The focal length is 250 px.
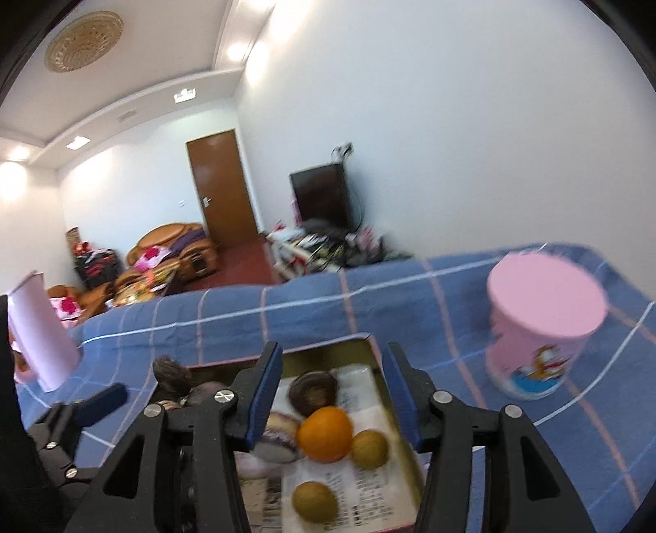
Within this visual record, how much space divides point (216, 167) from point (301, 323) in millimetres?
4356

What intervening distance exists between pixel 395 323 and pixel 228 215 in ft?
14.13

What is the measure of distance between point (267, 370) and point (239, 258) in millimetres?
3681

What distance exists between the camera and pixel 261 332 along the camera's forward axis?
0.825 feet

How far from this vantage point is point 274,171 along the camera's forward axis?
2.71 metres

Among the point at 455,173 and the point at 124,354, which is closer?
the point at 124,354

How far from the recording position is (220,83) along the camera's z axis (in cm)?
268.9

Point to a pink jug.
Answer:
(38,329)

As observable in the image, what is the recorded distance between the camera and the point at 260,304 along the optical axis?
0.865 ft

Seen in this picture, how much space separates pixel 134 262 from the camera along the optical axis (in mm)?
2922

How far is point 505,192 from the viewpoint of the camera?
2.317 feet

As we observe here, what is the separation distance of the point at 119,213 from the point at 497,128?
15.438ft

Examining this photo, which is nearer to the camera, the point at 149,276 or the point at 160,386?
the point at 160,386

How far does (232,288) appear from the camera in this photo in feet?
0.95

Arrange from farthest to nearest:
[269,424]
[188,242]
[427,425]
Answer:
[188,242]
[269,424]
[427,425]

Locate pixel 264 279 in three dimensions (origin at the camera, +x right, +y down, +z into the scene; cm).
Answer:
(-70.4, -3.8, 262.4)

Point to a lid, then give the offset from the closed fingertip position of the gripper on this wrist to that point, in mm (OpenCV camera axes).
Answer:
(541, 329), offset (124, -9, -20)

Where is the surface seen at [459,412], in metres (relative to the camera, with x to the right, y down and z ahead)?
(0.039, 0.040, 0.062)

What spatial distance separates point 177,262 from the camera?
2592mm
